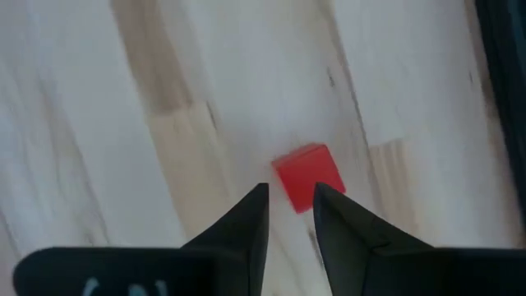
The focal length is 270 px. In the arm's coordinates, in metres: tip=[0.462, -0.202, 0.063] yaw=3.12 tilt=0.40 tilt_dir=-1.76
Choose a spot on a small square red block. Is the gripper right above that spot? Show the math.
Small square red block: at (308, 176)
Going straight down, the gripper lands at: (273, 181)
Error right in the image ≈ 0.017 m
Error up in the image ≈ 0.004 m
Image right, in the arm's axes = (cos(yaw), sin(yaw)) = (cos(3.12), sin(3.12)) = (-1.000, 0.022)
Image up, in the arm's axes = (-sin(yaw), cos(yaw)) = (-0.022, -1.000)
Move = error right × image right + error up × image up = 0.017 × (-1.000, 0.022) + 0.004 × (-0.022, -1.000) = (-0.017, -0.004) m
Target = tip + move = (0.462, -0.202) + (-0.017, -0.004) = (0.445, -0.206) m
Length of the move = √((-0.017)² + (-0.004)²) = 0.017 m
Lined up (within 0.02 m)? 0.017 < 0.02, so yes
